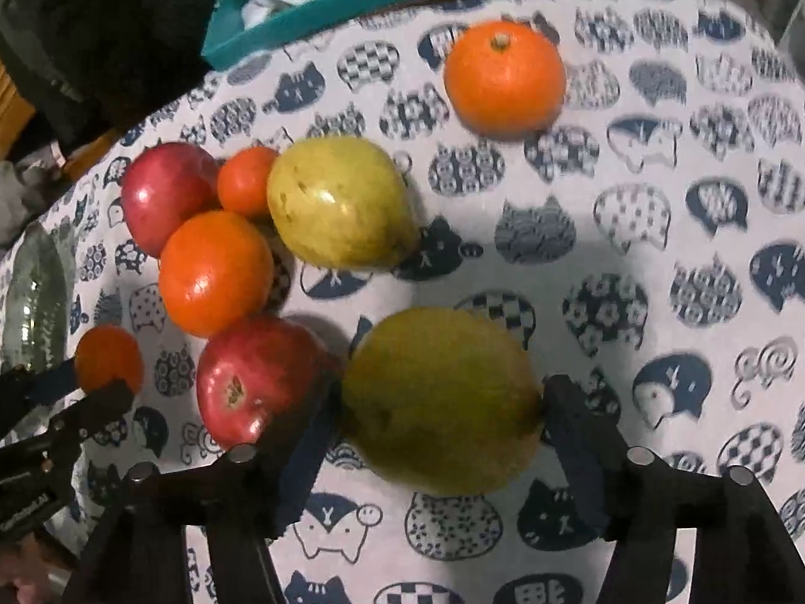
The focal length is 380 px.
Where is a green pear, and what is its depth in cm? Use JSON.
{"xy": [444, 398], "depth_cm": 9.2}
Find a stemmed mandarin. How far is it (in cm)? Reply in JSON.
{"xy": [505, 76], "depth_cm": 14.9}
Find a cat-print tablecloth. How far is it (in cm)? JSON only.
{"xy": [701, 259], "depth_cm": 15.4}
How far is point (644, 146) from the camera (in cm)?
17.5
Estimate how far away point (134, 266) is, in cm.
21.3
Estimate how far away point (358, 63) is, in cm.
20.9
